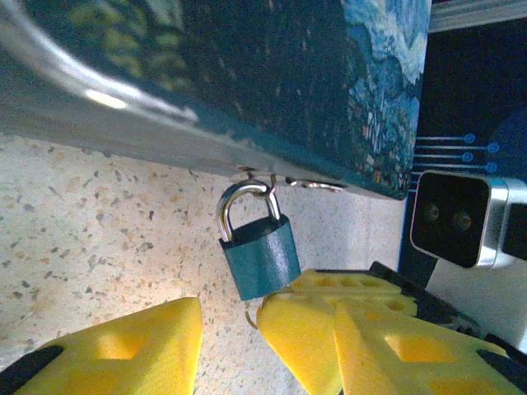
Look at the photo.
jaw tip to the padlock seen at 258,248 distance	2 centimetres
